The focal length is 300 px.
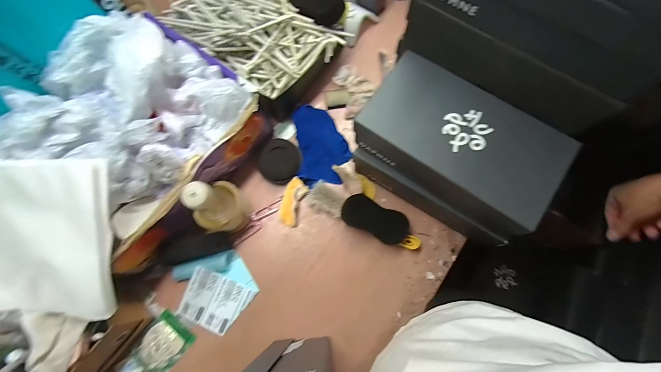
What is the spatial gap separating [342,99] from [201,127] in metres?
0.302

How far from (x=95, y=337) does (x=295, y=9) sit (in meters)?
0.669

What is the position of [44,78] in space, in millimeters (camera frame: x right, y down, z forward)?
(-461, -174, 492)

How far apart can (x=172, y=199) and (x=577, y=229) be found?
0.986m

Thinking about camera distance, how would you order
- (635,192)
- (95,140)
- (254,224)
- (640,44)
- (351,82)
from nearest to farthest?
(640,44), (635,192), (95,140), (254,224), (351,82)

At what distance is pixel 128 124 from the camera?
474mm

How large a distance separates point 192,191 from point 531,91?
1.639 feet

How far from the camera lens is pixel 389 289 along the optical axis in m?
0.572

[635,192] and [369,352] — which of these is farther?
[369,352]

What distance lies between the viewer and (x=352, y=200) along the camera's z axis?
563 mm

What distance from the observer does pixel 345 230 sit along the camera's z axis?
0.605 meters

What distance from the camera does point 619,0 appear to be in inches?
10.98

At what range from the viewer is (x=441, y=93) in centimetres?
47.7

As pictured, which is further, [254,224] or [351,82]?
[351,82]

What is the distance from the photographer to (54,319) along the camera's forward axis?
1.579 ft

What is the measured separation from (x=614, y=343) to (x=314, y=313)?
85.2 cm

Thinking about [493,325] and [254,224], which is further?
[254,224]

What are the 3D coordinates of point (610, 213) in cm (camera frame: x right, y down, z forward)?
(44.4, 4.3, 48.3)

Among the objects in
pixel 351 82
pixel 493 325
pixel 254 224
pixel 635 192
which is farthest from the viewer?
pixel 351 82

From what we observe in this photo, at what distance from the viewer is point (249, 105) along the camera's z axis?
0.538 m

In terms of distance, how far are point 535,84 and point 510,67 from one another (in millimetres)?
41

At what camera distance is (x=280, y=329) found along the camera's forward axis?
579 mm

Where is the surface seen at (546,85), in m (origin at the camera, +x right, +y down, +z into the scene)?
(0.283, -0.132, 0.399)
